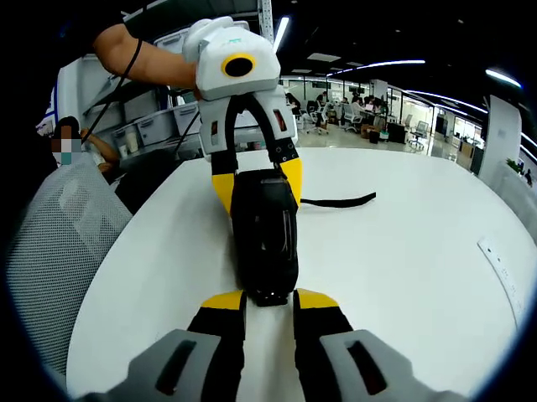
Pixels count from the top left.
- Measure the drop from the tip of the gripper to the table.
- 1.8 cm
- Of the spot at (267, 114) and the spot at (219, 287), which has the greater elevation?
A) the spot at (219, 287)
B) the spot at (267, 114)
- B) the spot at (267, 114)
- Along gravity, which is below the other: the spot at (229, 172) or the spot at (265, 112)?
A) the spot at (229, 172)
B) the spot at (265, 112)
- A) the spot at (229, 172)
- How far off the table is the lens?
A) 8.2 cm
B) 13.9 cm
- B) 13.9 cm
